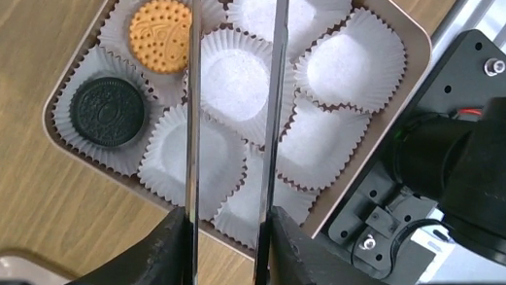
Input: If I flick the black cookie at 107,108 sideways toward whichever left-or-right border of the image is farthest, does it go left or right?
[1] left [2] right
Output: [2]
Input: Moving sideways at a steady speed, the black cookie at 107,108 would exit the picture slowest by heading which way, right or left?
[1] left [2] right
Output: [2]
